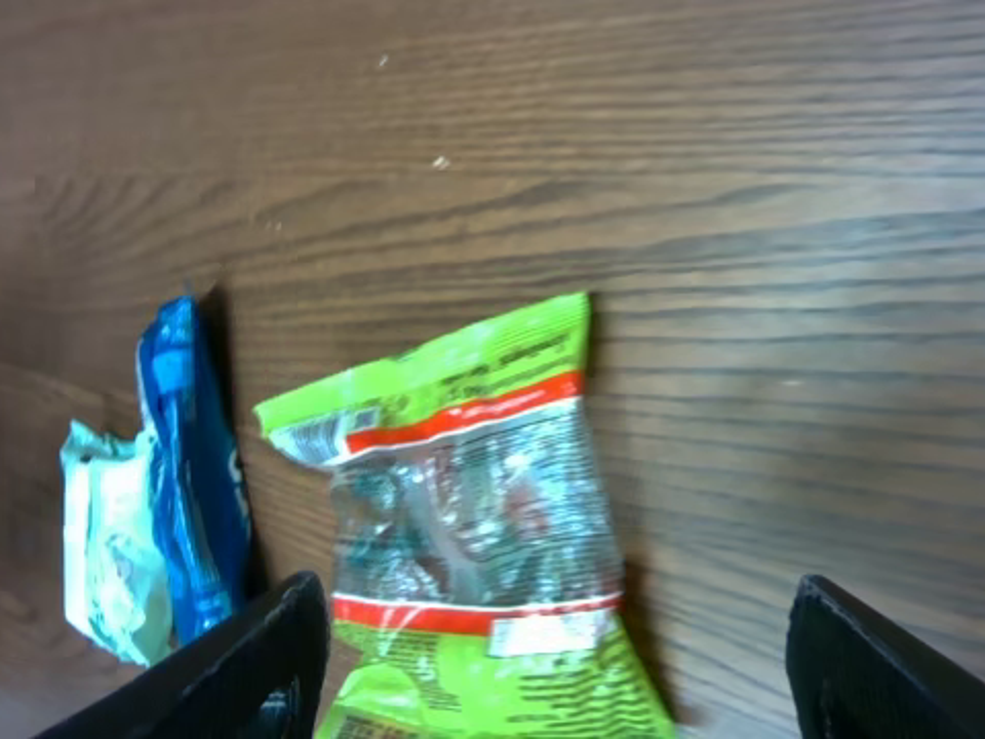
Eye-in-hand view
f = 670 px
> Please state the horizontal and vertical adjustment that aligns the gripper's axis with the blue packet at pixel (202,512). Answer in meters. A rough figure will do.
left 0.16 meters, then down 0.12 meters
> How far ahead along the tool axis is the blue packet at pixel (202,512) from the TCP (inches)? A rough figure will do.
7 inches
